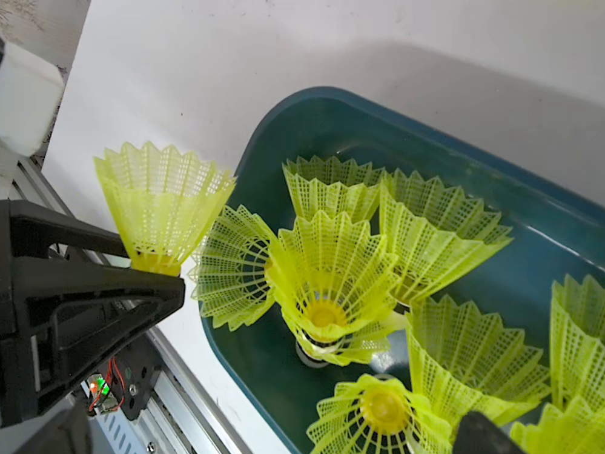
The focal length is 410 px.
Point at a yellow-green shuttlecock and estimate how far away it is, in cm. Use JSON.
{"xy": [166, 192], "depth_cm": 19.9}
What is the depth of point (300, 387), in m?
0.239
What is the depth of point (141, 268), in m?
0.198
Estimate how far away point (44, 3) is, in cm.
53.4
